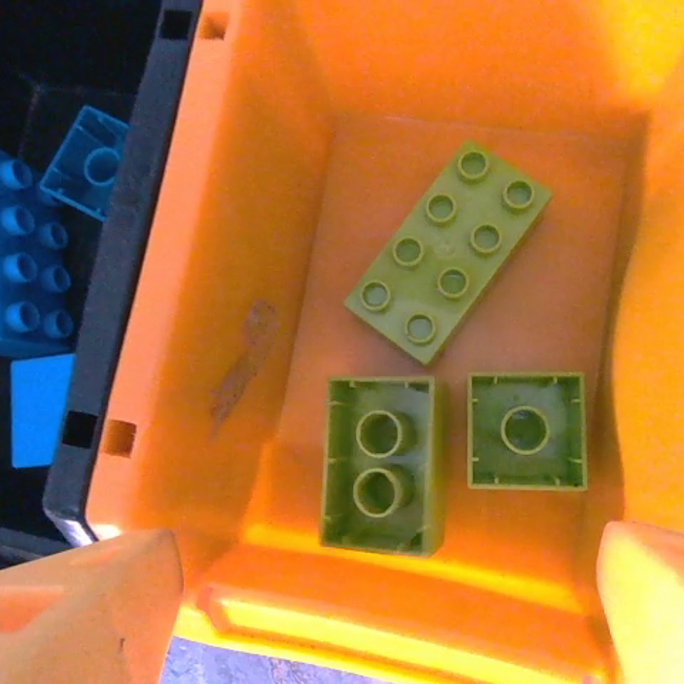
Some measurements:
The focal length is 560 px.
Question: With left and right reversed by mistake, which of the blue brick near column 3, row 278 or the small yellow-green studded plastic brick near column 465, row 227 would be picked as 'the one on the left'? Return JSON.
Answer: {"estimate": "the small yellow-green studded plastic brick"}

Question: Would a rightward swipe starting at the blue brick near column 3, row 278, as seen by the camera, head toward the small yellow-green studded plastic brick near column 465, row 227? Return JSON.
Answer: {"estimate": "yes"}

